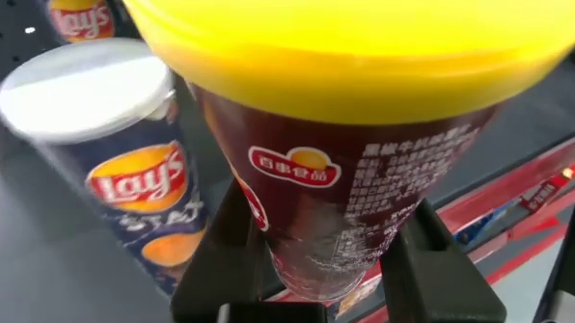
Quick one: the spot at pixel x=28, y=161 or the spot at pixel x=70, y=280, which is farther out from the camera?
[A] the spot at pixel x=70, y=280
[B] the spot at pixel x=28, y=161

[B]

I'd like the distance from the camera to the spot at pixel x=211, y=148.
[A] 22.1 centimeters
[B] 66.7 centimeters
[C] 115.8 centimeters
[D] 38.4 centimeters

[D]

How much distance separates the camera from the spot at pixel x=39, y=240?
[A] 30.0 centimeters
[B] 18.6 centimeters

[A]

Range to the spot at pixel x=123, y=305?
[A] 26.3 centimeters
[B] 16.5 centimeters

[A]

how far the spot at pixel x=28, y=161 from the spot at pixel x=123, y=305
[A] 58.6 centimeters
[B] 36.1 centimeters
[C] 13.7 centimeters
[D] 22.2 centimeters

[D]

